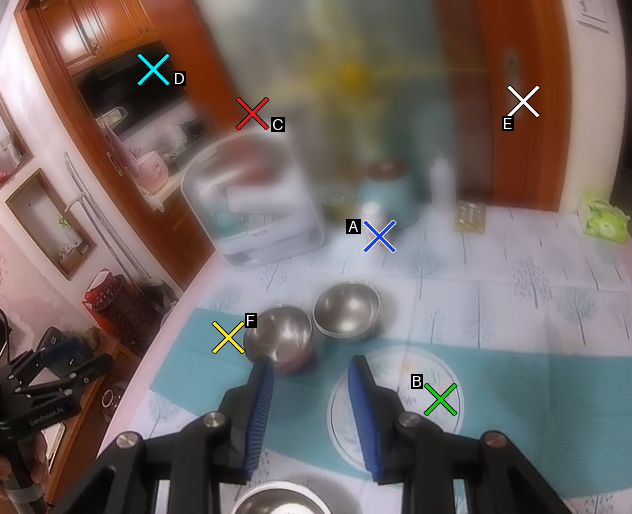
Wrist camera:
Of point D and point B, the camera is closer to point B.
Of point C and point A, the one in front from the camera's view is point A.
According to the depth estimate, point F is 56.7 cm from the camera.
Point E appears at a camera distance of 43.9 cm.
